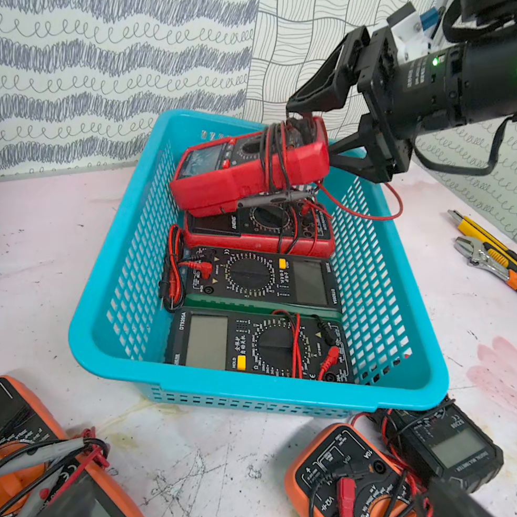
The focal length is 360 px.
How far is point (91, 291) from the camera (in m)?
0.246
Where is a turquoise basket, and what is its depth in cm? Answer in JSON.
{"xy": [119, 329], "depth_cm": 27.1}
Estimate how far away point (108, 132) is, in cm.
51.5
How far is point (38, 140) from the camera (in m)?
0.477
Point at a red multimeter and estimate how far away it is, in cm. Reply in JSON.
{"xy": [221, 169], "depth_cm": 36.7}
